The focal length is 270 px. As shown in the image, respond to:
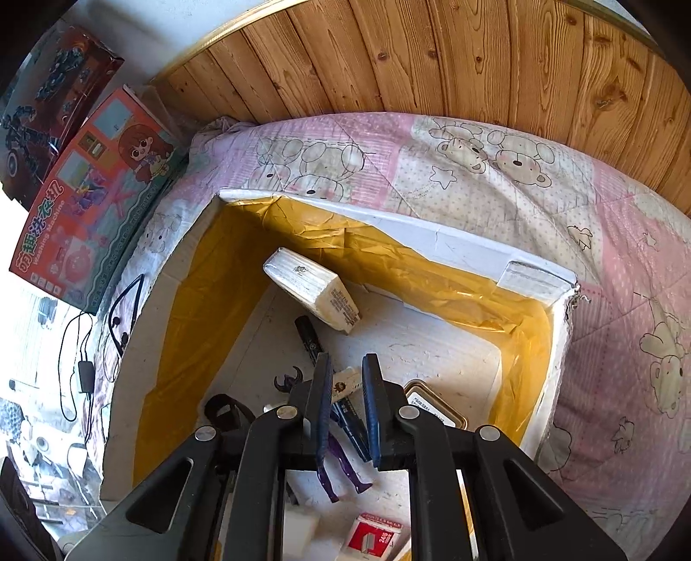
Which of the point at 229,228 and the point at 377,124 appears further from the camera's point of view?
the point at 377,124

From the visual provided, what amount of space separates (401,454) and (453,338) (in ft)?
0.48

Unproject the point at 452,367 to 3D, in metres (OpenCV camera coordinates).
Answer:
(0.082, 0.057, 0.187)

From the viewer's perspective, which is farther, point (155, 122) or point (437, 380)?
point (155, 122)

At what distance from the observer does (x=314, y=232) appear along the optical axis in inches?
6.41

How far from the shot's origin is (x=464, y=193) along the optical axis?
0.24 metres

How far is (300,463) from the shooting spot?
2.61 inches

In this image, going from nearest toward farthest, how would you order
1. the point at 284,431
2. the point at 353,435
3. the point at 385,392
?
1. the point at 284,431
2. the point at 385,392
3. the point at 353,435

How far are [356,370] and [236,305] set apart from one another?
0.12 m

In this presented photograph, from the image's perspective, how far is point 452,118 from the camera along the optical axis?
0.29 m

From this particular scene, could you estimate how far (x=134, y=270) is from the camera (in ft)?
1.28

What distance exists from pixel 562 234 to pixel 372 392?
24.3cm

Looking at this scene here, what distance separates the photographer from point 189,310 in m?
0.18

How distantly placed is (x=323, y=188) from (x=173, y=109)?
503 millimetres

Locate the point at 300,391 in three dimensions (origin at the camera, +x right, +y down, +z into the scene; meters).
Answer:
(-0.017, 0.038, 0.096)

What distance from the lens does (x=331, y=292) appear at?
166mm

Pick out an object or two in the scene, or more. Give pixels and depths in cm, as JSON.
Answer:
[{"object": "box", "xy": [432, 242], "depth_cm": 11.2}, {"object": "bottle", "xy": [346, 384], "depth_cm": 19.5}]

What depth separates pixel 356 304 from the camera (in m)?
0.23
